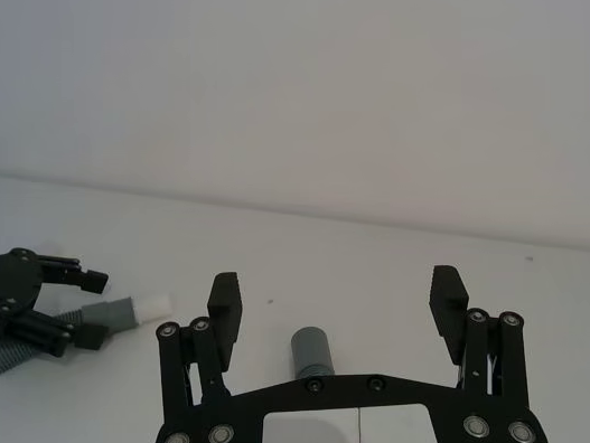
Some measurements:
From where this photo was taken, how far away is point (6, 331)? In inches, please. Roughly is fine. Just the number.
=> 12
Point (378, 423) is how far from the camera? In inches, please. Roughly is fine. Just the number.
=> 4
Can you tell how far point (244, 34) is from the camera? In inches, please. Roughly is fine. Just the number.
=> 17
Farther one, point (546, 431) or point (429, 431)?
=> point (546, 431)
